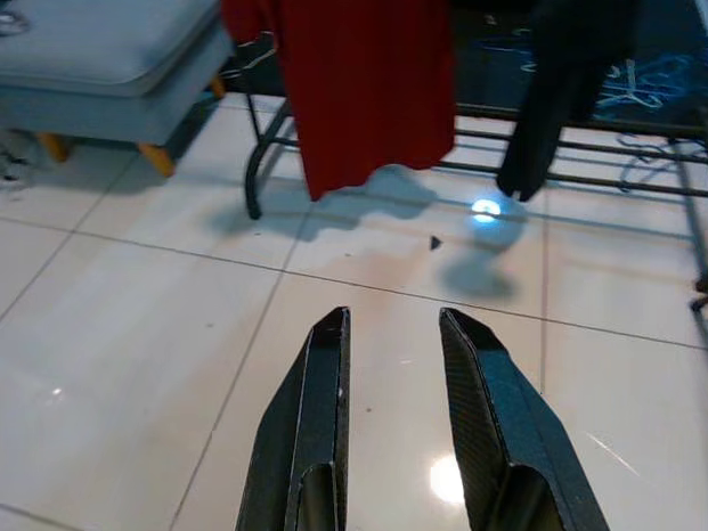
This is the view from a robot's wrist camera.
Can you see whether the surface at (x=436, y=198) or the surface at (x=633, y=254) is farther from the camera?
The surface at (x=436, y=198)
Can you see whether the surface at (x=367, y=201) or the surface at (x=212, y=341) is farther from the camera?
The surface at (x=367, y=201)
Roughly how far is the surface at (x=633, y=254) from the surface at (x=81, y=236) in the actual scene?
122.4 cm
